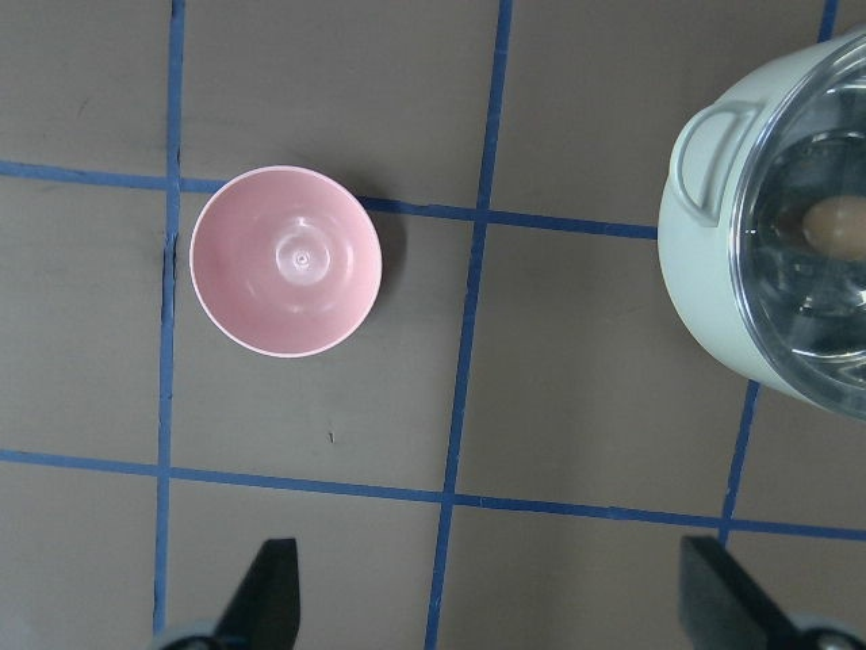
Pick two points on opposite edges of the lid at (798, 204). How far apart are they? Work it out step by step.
Actual size ≈ 18.1 cm
Endpoints: (798, 84), (798, 390)
Size in pixels = 390 − 84 = 306 px
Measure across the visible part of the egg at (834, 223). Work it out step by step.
Actual size ≈ 4.3 cm
Endpoints: (834, 197), (834, 257)
Size in pixels = 257 − 197 = 60 px
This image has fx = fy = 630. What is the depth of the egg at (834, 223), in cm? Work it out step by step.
Distance from the camera = focal length × actual size ÷ size in pixels = 630 × 4.3 ÷ 60 = 45.1 cm
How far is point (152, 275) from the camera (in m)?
0.495
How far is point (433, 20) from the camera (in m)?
0.461
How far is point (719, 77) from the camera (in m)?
0.470
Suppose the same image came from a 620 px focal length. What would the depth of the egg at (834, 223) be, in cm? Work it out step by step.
Distance from the camera = focal length × actual size ÷ size in pixels = 620 × 4.3 ÷ 60 = 44.4 cm
